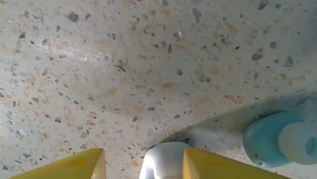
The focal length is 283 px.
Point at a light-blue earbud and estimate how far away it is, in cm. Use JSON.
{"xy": [286, 143], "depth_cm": 8.2}
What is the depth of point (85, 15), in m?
0.10
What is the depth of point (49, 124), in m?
0.12
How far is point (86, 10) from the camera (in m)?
0.10
